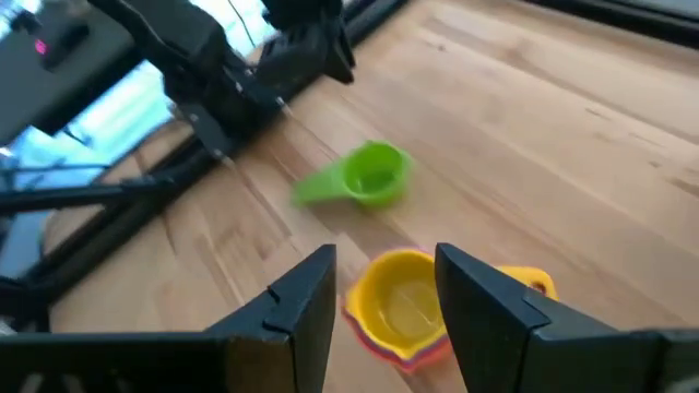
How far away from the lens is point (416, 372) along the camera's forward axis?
283 mm

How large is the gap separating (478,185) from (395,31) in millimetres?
285

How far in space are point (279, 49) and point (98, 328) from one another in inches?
15.70

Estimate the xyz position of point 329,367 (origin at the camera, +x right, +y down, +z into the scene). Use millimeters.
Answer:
(-24, 147, 308)

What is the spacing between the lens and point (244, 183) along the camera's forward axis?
458 mm

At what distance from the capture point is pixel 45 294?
0.455 meters

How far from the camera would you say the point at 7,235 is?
550mm

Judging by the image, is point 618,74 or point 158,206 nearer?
point 618,74

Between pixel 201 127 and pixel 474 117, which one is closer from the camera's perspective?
pixel 474 117

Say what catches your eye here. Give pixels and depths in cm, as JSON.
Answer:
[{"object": "yellow cup", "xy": [404, 297], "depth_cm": 28.2}]

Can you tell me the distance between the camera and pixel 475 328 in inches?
3.07

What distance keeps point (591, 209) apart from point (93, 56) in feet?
2.814

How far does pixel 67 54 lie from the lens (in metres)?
0.730

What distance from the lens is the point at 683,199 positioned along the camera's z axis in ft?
0.911

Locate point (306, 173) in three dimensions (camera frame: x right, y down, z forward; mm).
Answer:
(-61, -30, 430)

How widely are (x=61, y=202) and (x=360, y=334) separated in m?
0.381

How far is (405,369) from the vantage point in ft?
0.777

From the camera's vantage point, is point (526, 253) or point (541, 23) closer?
point (526, 253)
